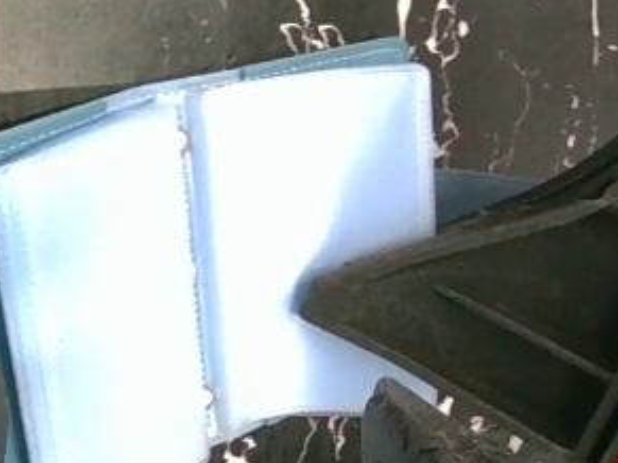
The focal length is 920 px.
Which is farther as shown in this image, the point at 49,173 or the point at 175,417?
the point at 175,417

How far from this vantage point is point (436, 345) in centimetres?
24.0

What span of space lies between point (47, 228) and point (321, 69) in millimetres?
94

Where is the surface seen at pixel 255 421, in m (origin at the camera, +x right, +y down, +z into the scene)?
(-0.015, 0.053, 0.253)

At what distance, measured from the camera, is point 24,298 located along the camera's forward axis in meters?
0.185

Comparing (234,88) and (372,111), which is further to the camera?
(372,111)

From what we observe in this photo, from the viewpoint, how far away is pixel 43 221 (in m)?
0.186

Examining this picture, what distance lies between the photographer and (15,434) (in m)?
0.193

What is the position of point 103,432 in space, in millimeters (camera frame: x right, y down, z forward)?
(-49, 47, 211)

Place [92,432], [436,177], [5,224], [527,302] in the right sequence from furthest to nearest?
1. [436,177]
2. [527,302]
3. [92,432]
4. [5,224]

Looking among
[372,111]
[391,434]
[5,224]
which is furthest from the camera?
[372,111]

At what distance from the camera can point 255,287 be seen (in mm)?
242

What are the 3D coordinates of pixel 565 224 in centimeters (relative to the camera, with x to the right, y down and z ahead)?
(6.0, -0.1, 22.6)

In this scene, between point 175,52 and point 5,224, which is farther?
point 175,52

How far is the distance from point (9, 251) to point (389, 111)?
117 millimetres

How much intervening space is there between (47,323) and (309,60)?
10.4 centimetres

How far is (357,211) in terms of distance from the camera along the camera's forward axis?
0.253m

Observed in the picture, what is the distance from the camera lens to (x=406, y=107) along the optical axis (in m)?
0.257

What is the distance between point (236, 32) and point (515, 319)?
100 millimetres

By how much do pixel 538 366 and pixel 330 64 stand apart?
95mm

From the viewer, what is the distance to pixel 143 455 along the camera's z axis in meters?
0.224

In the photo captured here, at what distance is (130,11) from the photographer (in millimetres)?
215

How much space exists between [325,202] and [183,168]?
0.150ft
